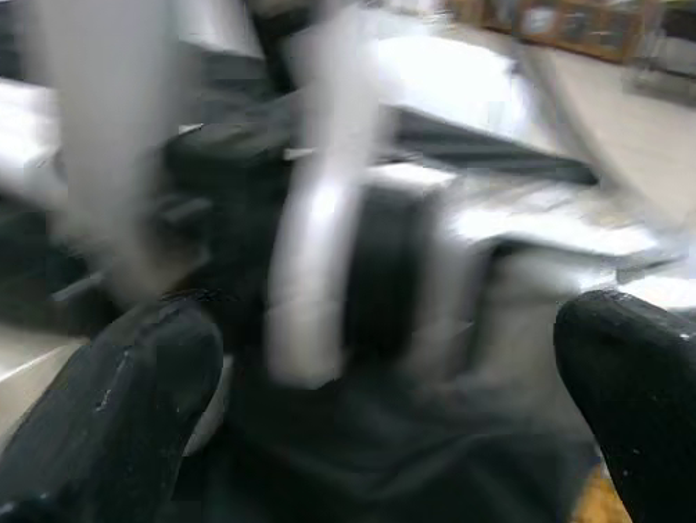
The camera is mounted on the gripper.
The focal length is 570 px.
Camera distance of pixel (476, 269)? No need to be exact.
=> Measured from the camera, pixel (476, 269) is 0.12 meters away.
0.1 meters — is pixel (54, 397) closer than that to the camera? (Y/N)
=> Y
